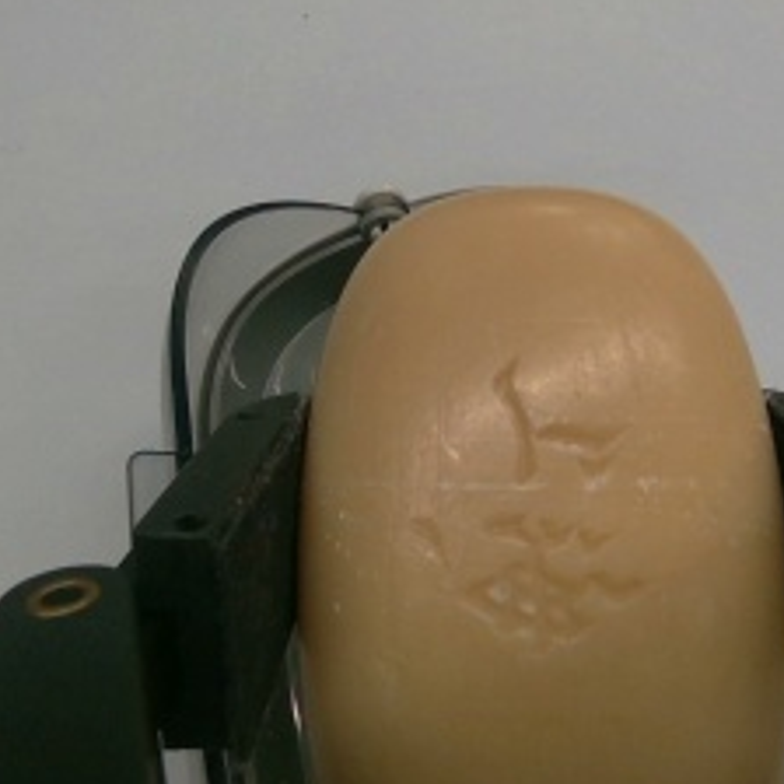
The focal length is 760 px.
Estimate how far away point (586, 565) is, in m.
0.075
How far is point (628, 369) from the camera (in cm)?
8.3
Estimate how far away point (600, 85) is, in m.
0.233
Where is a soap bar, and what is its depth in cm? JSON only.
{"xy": [547, 579], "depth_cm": 7.5}
